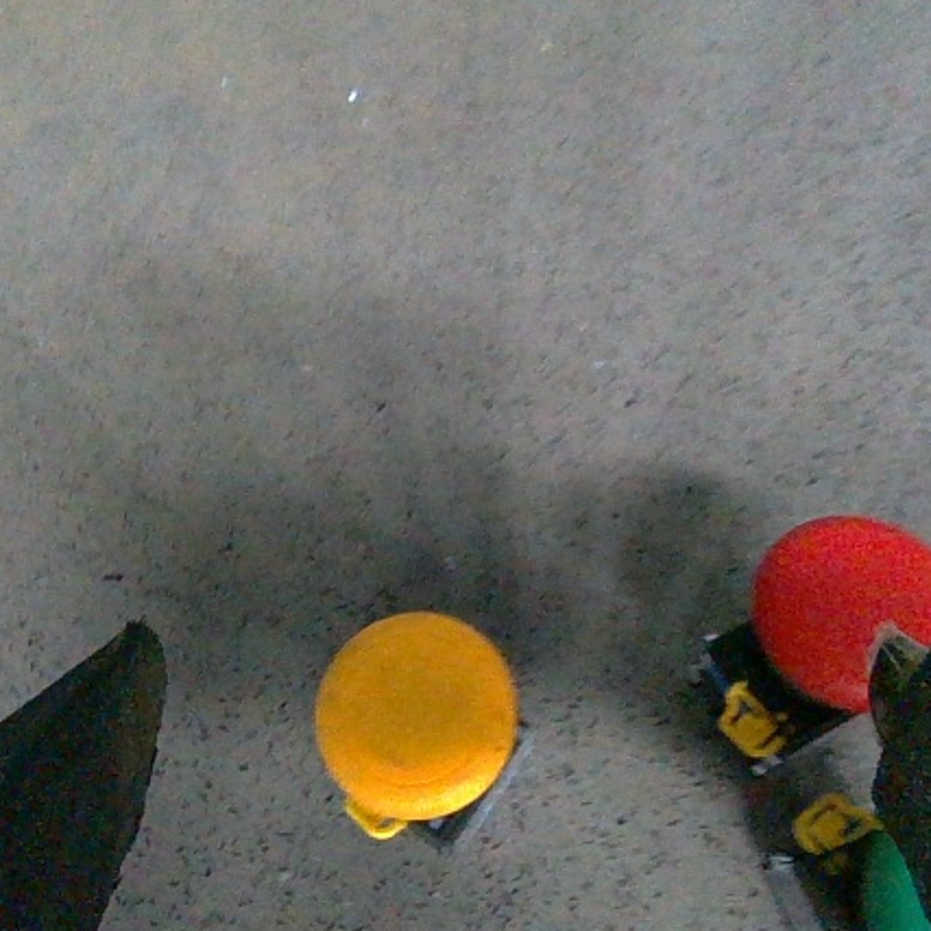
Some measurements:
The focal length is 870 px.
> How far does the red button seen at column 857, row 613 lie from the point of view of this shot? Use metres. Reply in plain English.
The red button seen at column 857, row 613 has a depth from the camera of 0.165 metres.
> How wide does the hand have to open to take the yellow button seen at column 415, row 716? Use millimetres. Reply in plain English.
To grasp the yellow button seen at column 415, row 716, the gripper must open about 36 millimetres.
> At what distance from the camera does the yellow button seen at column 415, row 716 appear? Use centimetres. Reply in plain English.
The yellow button seen at column 415, row 716 is at a depth of 15.2 centimetres.
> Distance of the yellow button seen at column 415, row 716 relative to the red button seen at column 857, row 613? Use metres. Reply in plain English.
Measured point to point, the red button seen at column 857, row 613 and the yellow button seen at column 415, row 716 are 0.087 metres apart.
